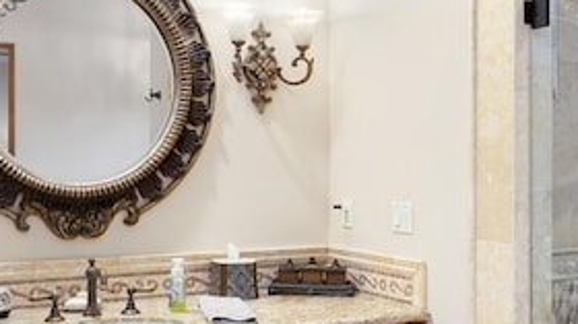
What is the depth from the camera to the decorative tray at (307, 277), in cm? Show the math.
Opposite edges: (268, 285), (357, 288)
Physical size across the line of sight ≈ 35.0 cm
Size in pixels = √((357 - 268)² + (288 - 285)²) = 89 px
Focal length ≈ 760 px
Depth = focal length · physical size / size in pixels = 760 · 35.0 / 89 = 298.9 cm
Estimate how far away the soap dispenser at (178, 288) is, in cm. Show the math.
Opposite edges: (177, 257), (177, 312)
Physical size across the line of sight ≈ 19.6 cm
Size in pixels = 312 - 257 = 55 px
Depth = focal length · physical size / size in pixels = 760 · 19.6 / 55 = 270.8 cm
